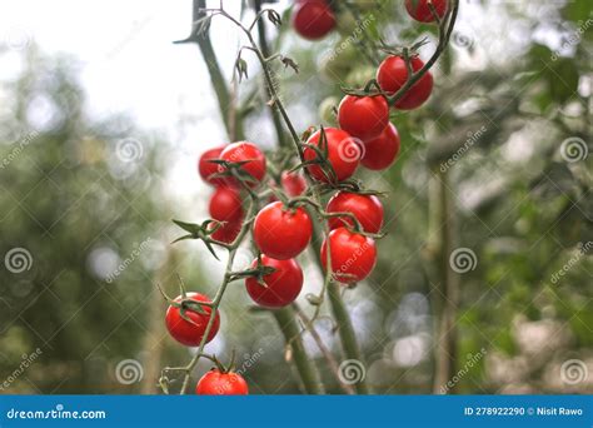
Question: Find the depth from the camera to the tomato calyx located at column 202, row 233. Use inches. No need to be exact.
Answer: 18 in

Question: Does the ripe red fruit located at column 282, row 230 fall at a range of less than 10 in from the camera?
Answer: no

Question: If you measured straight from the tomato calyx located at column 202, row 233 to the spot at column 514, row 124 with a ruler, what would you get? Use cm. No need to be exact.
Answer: 28 cm

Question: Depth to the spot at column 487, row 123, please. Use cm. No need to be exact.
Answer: 66 cm

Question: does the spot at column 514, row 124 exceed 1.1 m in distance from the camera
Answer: no

